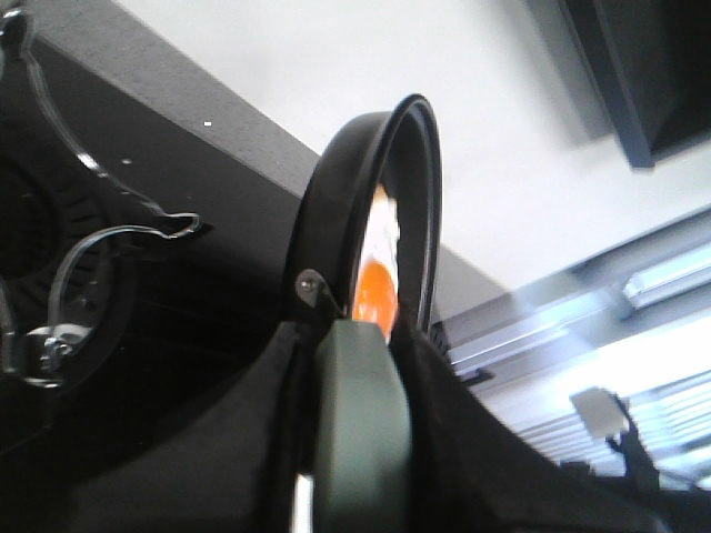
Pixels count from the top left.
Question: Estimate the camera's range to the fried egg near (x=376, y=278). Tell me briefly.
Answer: 24.4 cm.

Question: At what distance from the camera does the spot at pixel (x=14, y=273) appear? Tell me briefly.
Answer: 26.0 cm.

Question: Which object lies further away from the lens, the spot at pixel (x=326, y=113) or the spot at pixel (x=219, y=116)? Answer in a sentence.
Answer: The spot at pixel (x=326, y=113) is deeper.

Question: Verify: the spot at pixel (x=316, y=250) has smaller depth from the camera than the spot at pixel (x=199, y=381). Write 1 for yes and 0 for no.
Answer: 1

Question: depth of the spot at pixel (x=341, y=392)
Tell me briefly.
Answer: Somewhere near 9.1 cm.

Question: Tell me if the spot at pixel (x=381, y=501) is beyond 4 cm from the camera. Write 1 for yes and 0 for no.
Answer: 1

